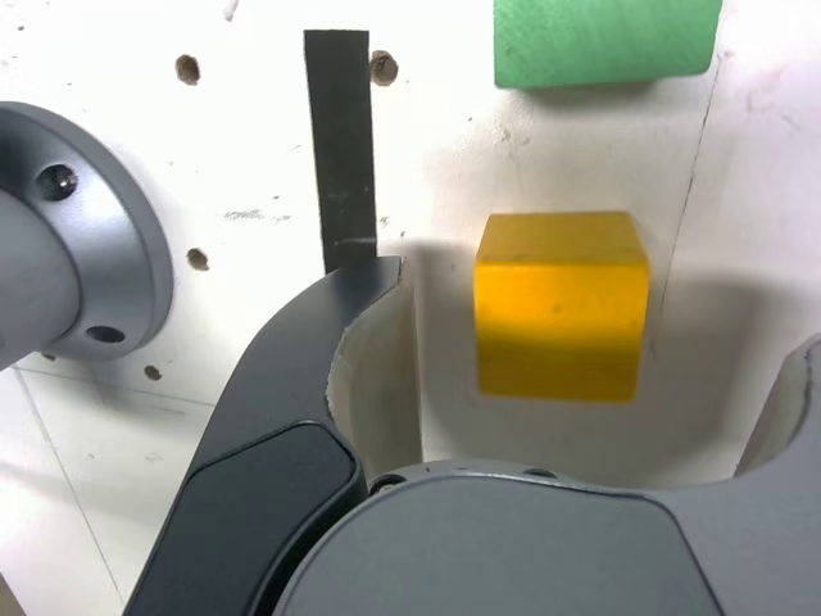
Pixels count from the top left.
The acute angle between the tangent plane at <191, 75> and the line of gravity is 90 degrees.
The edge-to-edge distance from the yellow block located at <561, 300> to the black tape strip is 3.8 centimetres.
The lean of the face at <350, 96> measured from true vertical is 90 degrees.
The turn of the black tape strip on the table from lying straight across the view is 89 degrees.
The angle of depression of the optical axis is 59 degrees.
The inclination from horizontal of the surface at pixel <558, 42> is 1 degree.
